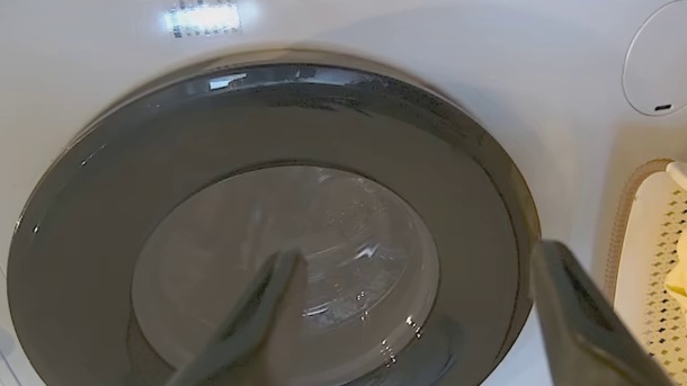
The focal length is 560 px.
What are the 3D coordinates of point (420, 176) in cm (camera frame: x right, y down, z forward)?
(6.6, -1.5, 47.3)

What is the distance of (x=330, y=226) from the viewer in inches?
21.05

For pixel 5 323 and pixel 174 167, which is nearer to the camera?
pixel 174 167

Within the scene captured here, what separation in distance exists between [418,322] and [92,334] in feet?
1.017

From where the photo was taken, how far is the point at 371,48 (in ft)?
1.437

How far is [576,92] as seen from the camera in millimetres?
484

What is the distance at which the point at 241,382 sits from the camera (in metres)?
0.078

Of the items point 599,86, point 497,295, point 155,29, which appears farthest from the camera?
point 497,295

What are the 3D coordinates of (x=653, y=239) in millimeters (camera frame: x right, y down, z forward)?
(309, 47, 516)

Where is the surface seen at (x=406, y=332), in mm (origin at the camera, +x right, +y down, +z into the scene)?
(68, 154, 605)

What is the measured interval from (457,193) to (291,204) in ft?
0.498

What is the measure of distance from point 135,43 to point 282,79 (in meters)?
0.110

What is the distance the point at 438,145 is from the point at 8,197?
33.7 cm

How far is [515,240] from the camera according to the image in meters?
0.512

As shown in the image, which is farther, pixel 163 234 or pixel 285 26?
pixel 163 234

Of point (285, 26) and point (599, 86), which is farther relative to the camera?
point (599, 86)

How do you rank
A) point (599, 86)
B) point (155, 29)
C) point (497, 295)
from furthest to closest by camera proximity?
point (497, 295), point (599, 86), point (155, 29)

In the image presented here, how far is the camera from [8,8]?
0.392m

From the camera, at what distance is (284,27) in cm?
42.2

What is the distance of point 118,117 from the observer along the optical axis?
1.313 ft

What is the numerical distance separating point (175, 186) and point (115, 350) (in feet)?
0.592

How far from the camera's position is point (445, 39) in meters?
0.442

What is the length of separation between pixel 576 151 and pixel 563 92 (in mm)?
66
